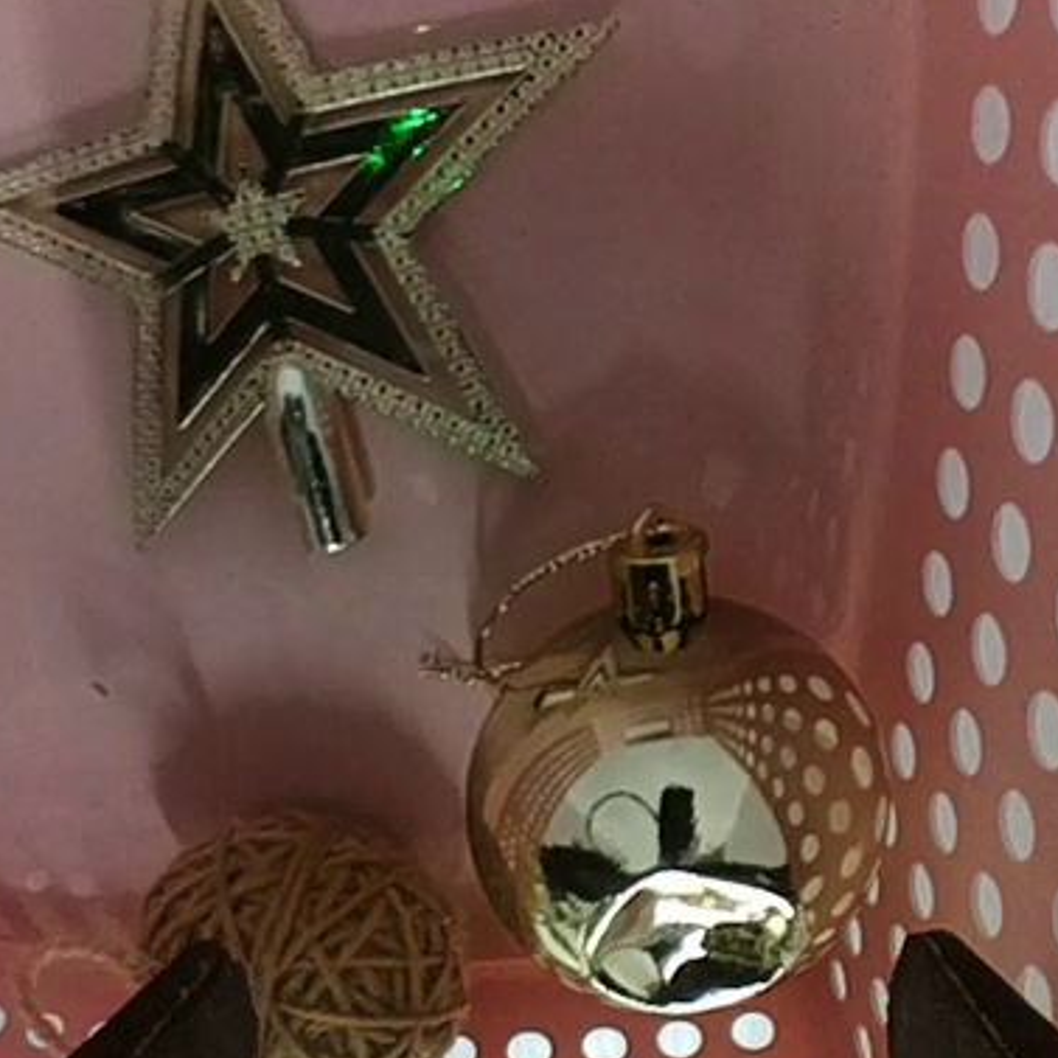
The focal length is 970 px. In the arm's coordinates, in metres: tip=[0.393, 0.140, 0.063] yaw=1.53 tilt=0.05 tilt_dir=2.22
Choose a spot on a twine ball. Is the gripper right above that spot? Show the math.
Twine ball: pixel (346, 938)
Going straight down, the gripper lands at: (566, 882)
Gap right in the image ≈ -0.033 m
Gap up in the image ≈ -0.025 m
Image right, in the arm's axes = (cos(yaw), sin(yaw)) = (cos(1.53), sin(1.53)) = (0.041, 0.999)
Image up, in the arm's axes = (-sin(yaw), cos(yaw)) = (-0.999, 0.041)
Move = gap right · image right + gap up · image up = -0.033 · (0.041, 0.999) + (-0.025) · (-0.999, 0.041) = (0.024, -0.034) m
Target = tip + move = (0.393, 0.140) + (0.024, -0.034) = (0.417, 0.106) m
Length of the move = √(0.024² + (-0.034)²) = 0.042 m
Lined up (within 0.02 m)? 0.042 ≥ 0.02, so no
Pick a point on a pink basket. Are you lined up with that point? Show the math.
Pink basket: pixel (986, 239)
Going straight down, the gripper lands at: (566, 882)
Gap right in the image ≈ 0.050 m
Gap up in the image ≈ 0.072 m
Image right, in the arm's axes = (cos(yaw), sin(yaw)) = (cos(1.53), sin(1.53)) = (0.041, 0.999)
Image up, in the arm's axes = (-sin(yaw), cos(yaw)) = (-0.999, 0.041)
Move = gap right · image right + gap up · image up = 0.050 · (0.041, 0.999) + 0.072 · (-0.999, 0.041) = (-0.070, 0.053) m
Target = tip + move = (0.393, 0.140) + (-0.070, 0.053) = (0.323, 0.193) m
Length of the move = √((-0.070)² + 0.053²) = 0.088 m
Lined up (within 0.02 m)? 0.088 ≥ 0.02, so no
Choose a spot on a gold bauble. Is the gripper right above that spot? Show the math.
Gold bauble: pixel (674, 792)
Going straight down, the gripper lands at: (566, 882)
Gap right in the image ≈ 0.013 m
Gap up in the image ≈ 0.011 m
Image right, in the arm's axes = (cos(yaw), sin(yaw)) = (cos(1.53), sin(1.53)) = (0.041, 0.999)
Image up, in the arm's axes = (-sin(yaw), cos(yaw)) = (-0.999, 0.041)
Move = gap right · image right + gap up · image up = 0.013 · (0.041, 0.999) + 0.011 · (-0.999, 0.041) = (-0.010, 0.013) m
Target = tip + move = (0.393, 0.140) + (-0.010, 0.013) = (0.383, 0.153) m
Length of the move = √((-0.010)² + 0.013²) = 0.016 m
Lined up (within 0.02 m)? 0.016 < 0.02, so yes
